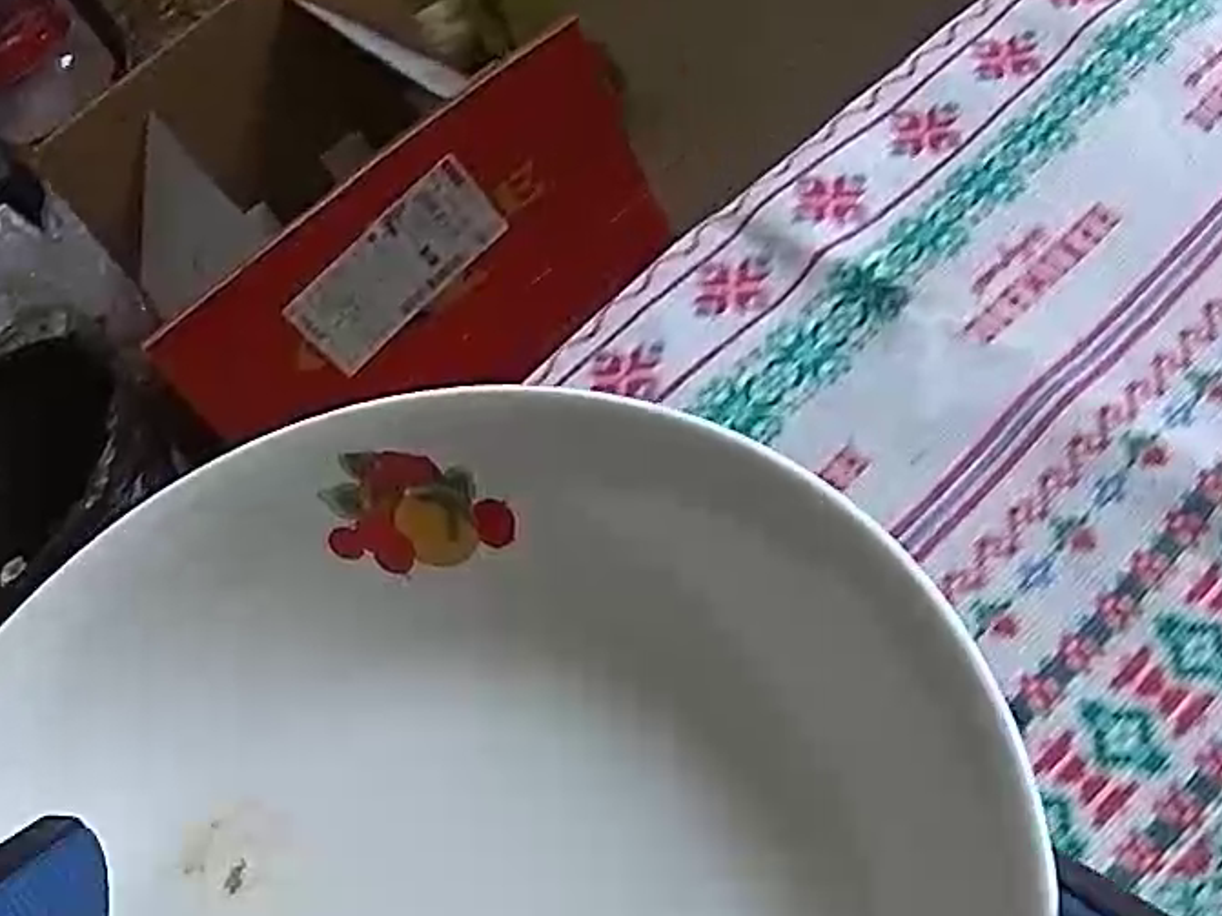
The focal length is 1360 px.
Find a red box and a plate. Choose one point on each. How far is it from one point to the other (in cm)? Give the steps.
Red box: at (407, 241), depth ≈ 76.3 cm
Plate: at (516, 807), depth ≈ 17.3 cm
Gap across the image ≈ 21.3 cm
Depth gap = 76.3 − 17.3 = 59.0 cm
Straight-line distance = √(gap across the image² + depth gap²) = √(21.3² + 59.0²) = 62.7 cm
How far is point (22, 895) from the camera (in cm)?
11.4
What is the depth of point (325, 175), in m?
1.04
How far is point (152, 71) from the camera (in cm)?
93.8
